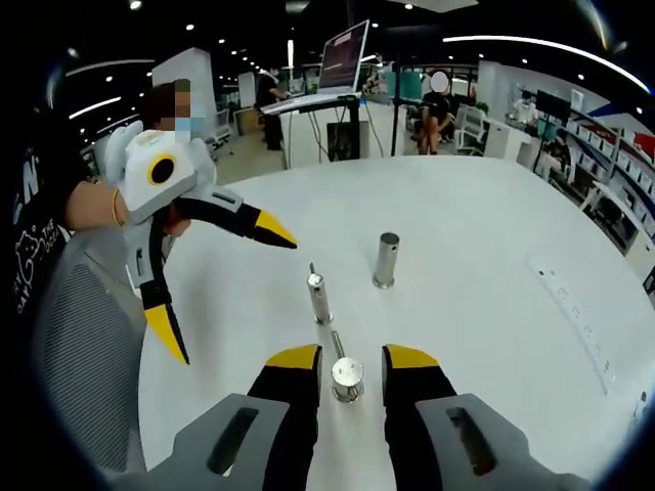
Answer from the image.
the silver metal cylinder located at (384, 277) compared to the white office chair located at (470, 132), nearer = The silver metal cylinder
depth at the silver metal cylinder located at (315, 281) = 7 inches
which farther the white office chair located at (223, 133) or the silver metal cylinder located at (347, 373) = The white office chair
